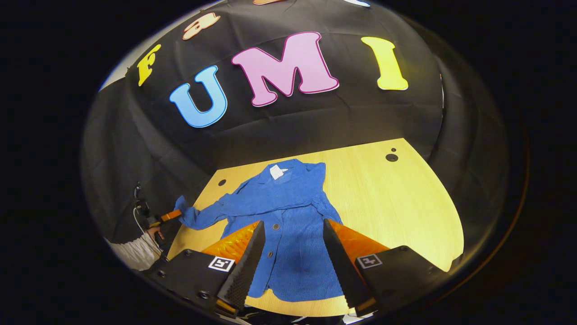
Query: what is distance between the spot at 402,191 and the garment at 288,211
I need it in centimetres. A rough figure will do.
Result: Approx. 39 cm.
Query: what is distance between the spot at 234,244 and the spot at 394,173
I need it in centimetres. A rough figure will do.
Result: Approx. 55 cm.
Query: what is distance between the spot at 267,95 and the spot at 401,232
I need it in centimetres. A rough figure will do.
Result: Approx. 69 cm.
Query: what is distance between the spot at 204,179 and the spot at 333,83
I need it in centimetres. A rough figure will do.
Result: Approx. 100 cm.
Query: Which one is more in the foreground, the garment at 288,211 or the spot at 234,244?
Result: The spot at 234,244.
Query: Can you tell how far the spot at 333,83 is from the camera? I need it in centimetres. A rough figure will do.
Result: Approx. 43 cm.
Query: Who's farther from the camera here, the spot at 394,173 or the spot at 402,191?
Result: The spot at 394,173.
Query: I need to know which of the spot at 204,179 and the spot at 401,232 is farther from the camera.
Result: The spot at 204,179.
